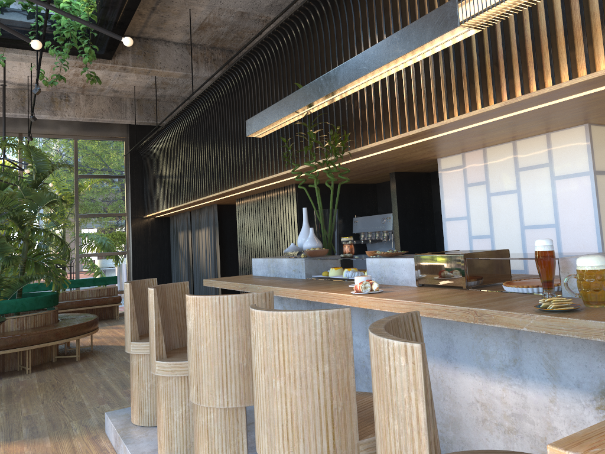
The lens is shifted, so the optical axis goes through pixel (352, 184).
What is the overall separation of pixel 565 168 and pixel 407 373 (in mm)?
3213

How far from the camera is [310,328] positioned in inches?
64.1

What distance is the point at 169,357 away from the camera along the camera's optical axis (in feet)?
9.88

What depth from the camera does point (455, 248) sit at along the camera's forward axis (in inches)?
191

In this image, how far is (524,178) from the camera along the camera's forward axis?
4.19 m

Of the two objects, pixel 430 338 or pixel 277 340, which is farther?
pixel 430 338

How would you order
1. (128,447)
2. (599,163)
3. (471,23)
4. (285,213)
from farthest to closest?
(285,213) > (599,163) > (128,447) > (471,23)

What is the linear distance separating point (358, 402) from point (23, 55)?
7.00 m

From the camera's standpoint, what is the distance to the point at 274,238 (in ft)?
22.8

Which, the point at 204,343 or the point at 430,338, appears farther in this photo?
the point at 430,338

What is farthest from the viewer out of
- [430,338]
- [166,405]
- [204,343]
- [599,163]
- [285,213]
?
[285,213]

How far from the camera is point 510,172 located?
4312 mm

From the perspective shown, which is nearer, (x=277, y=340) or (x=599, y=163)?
(x=277, y=340)

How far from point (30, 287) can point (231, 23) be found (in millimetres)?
6658

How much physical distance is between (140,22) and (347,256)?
17.4 feet

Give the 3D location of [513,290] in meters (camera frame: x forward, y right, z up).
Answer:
(2.26, 0.69, -0.45)

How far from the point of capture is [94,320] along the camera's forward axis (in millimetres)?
7004

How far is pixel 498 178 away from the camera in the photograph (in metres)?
4.41

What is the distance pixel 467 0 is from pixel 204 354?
2.03 m

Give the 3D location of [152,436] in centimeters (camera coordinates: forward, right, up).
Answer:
(337, -128, -161)

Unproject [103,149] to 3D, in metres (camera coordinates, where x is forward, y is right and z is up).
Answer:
(11.17, -5.31, 0.75)

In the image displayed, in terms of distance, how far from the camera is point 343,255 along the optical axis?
11.8 ft

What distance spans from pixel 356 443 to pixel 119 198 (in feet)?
35.6
